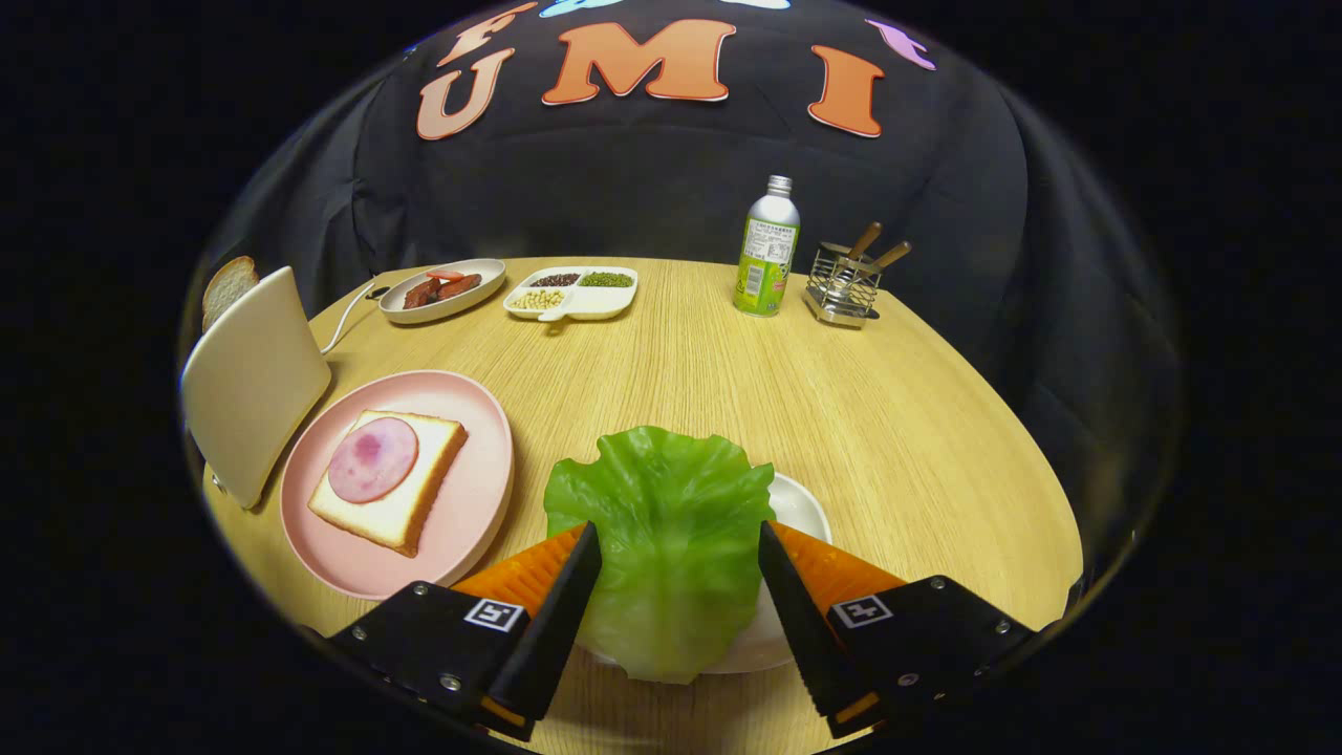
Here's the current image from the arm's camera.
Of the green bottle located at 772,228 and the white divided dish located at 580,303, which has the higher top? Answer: The green bottle.
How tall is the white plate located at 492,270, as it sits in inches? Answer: Around 1.6 inches.
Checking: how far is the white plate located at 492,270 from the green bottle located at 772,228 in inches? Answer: Around 16.5 inches.
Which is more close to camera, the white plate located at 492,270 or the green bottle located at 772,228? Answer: The green bottle.
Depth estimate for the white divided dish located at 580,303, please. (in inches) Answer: Around 14.8 inches.
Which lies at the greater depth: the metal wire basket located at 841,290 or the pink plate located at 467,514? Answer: The metal wire basket.
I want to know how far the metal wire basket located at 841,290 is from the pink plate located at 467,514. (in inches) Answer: Around 18.1 inches.
